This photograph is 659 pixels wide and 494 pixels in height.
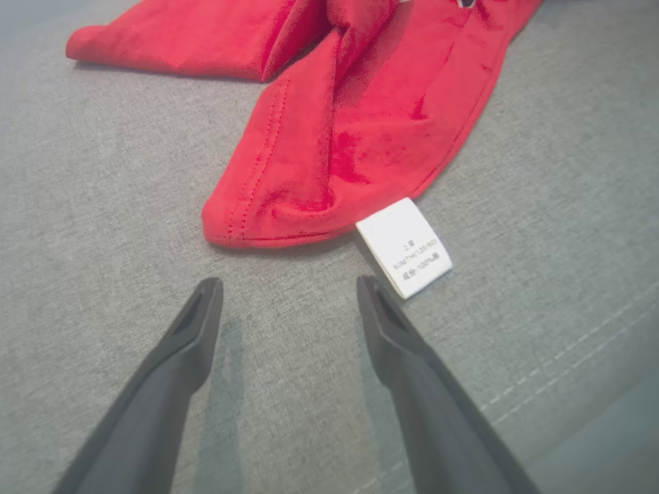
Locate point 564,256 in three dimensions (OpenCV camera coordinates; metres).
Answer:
(0.089, 0.003, 0.137)

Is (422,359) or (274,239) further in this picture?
(274,239)

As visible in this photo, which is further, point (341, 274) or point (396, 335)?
point (341, 274)

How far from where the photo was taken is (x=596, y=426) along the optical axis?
12.1cm

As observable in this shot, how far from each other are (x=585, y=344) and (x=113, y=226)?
0.593 ft

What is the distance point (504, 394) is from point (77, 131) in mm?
215

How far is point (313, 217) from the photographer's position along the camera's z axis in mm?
115

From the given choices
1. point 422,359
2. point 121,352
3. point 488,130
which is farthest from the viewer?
point 488,130

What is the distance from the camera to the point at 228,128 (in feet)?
0.501

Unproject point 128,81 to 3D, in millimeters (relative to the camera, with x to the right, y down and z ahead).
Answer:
(-112, -93, 175)

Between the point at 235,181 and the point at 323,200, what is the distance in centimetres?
3.3

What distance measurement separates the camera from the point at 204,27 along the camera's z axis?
0.168m

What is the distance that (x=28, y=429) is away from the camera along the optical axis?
0.310ft

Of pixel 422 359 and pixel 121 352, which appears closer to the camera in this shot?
pixel 422 359

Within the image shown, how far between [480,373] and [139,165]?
157mm

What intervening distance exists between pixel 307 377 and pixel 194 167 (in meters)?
0.097

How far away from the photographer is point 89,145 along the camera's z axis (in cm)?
14.9

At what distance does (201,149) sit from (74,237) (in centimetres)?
6.3

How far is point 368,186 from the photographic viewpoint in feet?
0.417

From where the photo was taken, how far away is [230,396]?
10.5 cm

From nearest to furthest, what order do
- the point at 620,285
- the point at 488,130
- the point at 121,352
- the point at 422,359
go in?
the point at 422,359 < the point at 121,352 < the point at 620,285 < the point at 488,130

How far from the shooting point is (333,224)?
11.8cm

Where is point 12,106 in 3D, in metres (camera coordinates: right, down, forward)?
(-0.184, -0.082, 0.172)
